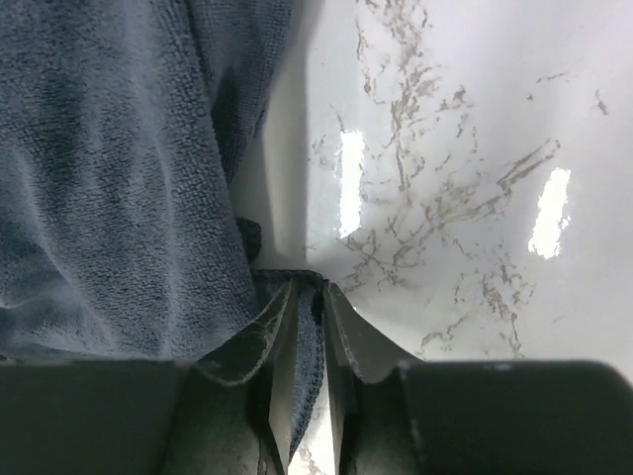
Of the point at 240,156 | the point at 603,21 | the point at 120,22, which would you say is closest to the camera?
the point at 603,21

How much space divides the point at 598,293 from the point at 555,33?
0.244 ft

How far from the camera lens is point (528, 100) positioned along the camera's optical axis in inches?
4.19

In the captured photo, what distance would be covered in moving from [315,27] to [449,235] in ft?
0.264

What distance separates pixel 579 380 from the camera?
0.033 metres

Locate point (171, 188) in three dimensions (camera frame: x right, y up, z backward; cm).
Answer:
(-4.6, 1.6, -12.3)

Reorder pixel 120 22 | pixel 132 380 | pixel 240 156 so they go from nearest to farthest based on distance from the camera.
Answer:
pixel 132 380 < pixel 120 22 < pixel 240 156

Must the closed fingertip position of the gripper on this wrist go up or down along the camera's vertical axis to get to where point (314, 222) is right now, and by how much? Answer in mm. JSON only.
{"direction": "up", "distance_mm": 27}

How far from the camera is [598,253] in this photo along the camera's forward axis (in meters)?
0.110

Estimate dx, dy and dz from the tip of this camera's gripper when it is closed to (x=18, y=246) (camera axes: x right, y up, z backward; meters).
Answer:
(-0.123, 0.017, -0.013)

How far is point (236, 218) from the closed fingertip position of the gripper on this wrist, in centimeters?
4.2

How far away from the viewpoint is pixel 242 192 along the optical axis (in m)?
0.156

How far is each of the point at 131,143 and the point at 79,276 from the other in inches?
2.11

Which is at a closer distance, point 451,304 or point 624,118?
point 624,118

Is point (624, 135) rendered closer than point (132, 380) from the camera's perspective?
No

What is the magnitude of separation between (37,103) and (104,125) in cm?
2.2

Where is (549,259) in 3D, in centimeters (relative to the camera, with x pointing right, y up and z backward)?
(7.1, -0.6, -11.6)

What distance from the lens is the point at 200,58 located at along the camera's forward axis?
4.53 inches

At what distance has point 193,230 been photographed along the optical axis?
128 millimetres

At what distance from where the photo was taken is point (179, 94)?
11.4 centimetres

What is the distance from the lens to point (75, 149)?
130mm

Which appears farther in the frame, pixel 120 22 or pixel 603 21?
pixel 120 22

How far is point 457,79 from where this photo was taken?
0.368 feet

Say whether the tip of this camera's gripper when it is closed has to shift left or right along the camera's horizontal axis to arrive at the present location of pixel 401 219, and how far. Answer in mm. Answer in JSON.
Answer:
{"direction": "right", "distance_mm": 31}

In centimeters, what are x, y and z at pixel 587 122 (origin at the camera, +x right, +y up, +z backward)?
(7.3, 3.1, -10.2)

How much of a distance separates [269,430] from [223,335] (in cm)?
8.4

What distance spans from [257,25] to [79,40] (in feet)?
0.186
